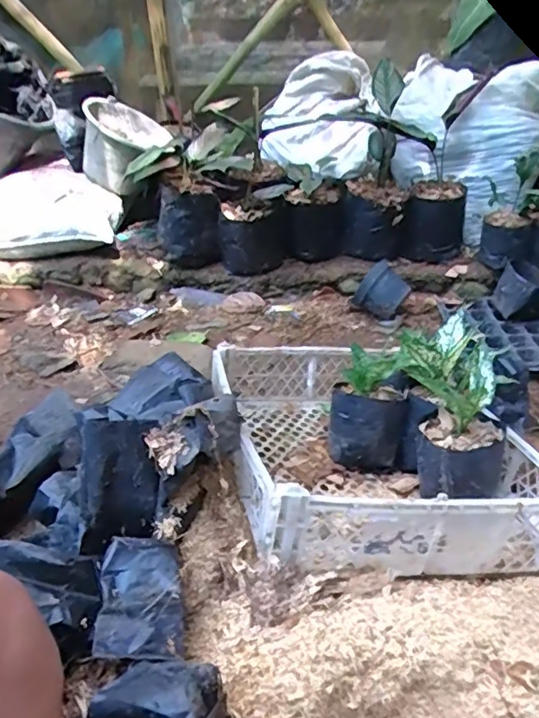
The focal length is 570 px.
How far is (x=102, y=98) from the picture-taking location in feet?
4.93

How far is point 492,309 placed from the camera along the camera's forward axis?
4.407 ft

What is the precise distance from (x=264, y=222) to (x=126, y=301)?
40.6 centimetres

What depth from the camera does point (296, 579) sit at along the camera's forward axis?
0.60 metres

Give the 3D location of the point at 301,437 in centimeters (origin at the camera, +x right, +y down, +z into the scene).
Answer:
(5.6, 13.6, 97.6)

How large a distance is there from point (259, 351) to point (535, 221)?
79.4cm

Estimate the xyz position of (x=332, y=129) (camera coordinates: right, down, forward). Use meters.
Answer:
(0.175, -0.642, 1.582)

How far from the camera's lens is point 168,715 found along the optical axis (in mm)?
514

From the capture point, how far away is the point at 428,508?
0.62 m

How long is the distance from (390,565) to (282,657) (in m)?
0.16

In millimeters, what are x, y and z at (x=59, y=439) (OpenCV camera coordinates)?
(-348, 134, 940)

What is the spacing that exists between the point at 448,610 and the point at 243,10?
8.284ft

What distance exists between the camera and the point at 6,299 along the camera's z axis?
4.806 feet

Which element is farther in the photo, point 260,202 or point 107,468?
point 260,202

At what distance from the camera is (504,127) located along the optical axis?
1.44 metres

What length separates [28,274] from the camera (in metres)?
1.50

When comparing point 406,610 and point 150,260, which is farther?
point 150,260

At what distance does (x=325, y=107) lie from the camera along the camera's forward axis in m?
1.60

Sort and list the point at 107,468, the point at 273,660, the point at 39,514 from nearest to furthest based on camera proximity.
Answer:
1. the point at 273,660
2. the point at 107,468
3. the point at 39,514

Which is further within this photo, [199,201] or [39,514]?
[199,201]

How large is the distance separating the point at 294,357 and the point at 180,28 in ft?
5.94

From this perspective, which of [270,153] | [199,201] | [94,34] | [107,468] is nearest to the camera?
[107,468]

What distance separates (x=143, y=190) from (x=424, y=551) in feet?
4.02
